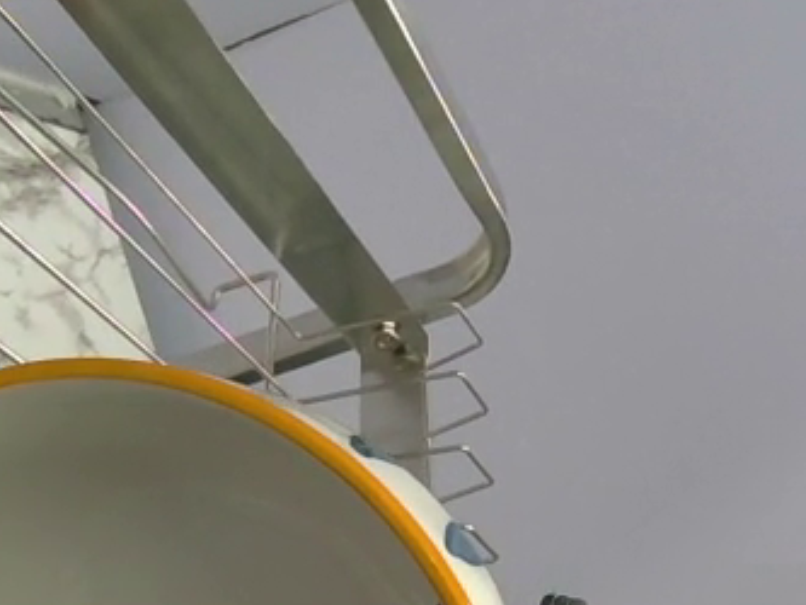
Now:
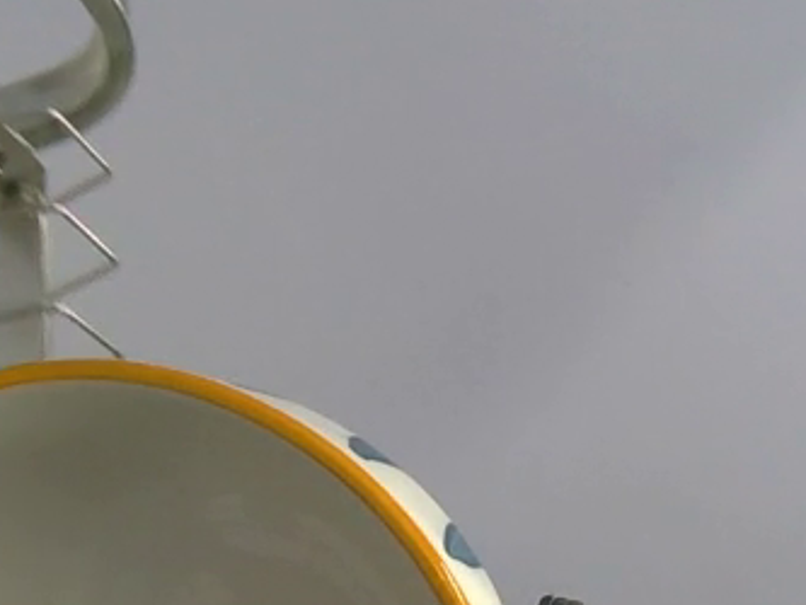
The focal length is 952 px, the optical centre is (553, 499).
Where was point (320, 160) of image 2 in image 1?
[573, 301]
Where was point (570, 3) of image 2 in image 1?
[803, 168]
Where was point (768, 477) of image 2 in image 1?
out of view
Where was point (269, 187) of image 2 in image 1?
[528, 323]
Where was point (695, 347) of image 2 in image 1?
out of view
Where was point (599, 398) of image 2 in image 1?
out of view
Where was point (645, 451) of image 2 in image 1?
out of view
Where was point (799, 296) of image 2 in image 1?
out of view
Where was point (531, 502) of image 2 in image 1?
out of view
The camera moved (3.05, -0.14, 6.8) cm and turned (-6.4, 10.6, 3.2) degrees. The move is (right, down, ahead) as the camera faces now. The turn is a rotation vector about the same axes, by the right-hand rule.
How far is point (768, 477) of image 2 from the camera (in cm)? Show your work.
In image 1: out of view, so can't triangulate
Estimated depth ≈ 72.4 cm
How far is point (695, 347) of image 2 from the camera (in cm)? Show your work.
In image 1: out of view, so can't triangulate
Estimated depth ≈ 69.7 cm
